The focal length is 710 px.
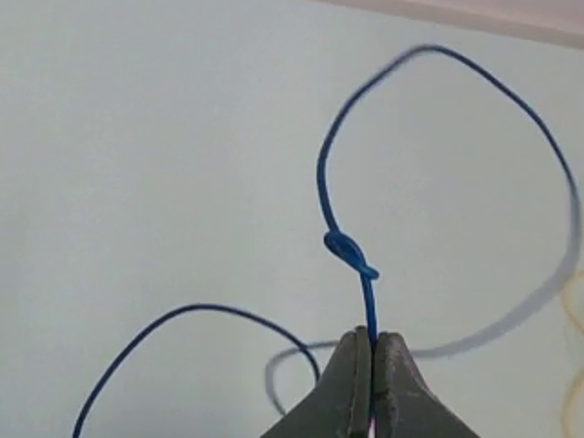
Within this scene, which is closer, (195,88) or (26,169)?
(26,169)

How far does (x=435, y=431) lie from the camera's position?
8.9 cm

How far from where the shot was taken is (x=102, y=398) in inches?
19.14

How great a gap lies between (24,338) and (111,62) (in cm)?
24.0

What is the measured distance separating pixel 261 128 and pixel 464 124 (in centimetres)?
18.2

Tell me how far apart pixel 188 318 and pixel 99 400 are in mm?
81

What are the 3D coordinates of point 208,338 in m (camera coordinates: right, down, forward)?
(-0.058, 0.086, 0.513)

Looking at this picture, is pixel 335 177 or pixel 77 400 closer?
pixel 77 400

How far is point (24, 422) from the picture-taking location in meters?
0.474

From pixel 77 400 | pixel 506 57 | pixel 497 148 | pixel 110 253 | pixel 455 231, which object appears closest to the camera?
pixel 77 400

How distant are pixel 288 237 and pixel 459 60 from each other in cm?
25.1

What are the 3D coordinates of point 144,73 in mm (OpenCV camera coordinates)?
(-119, -119, 612)

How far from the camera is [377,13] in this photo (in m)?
0.678

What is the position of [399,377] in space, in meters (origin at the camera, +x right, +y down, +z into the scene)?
(0.018, 0.026, 0.114)

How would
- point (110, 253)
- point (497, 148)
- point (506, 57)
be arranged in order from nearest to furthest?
point (110, 253), point (497, 148), point (506, 57)

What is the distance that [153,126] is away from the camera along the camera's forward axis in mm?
589

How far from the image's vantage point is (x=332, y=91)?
62.8 cm

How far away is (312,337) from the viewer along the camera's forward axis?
0.522m

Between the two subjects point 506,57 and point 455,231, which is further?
point 506,57

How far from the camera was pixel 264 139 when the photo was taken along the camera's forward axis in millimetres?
596

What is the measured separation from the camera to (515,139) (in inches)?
24.78

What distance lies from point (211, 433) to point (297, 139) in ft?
0.817

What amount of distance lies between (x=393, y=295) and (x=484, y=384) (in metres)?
0.097
